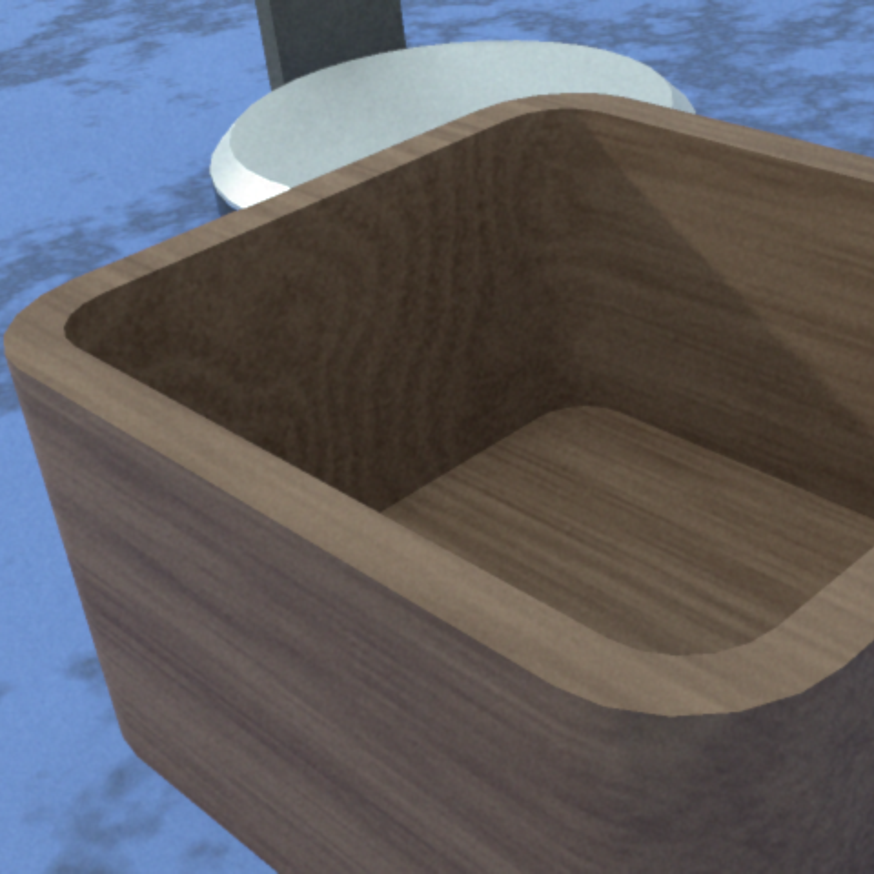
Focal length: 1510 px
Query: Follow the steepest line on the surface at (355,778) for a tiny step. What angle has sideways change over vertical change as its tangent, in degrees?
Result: roughly 0 deg
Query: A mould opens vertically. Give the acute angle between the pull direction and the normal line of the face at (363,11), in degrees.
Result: roughly 90 deg
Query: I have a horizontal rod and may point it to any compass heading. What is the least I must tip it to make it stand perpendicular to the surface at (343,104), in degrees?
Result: roughly 90 deg
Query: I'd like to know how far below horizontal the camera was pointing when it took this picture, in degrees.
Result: roughly 31 deg
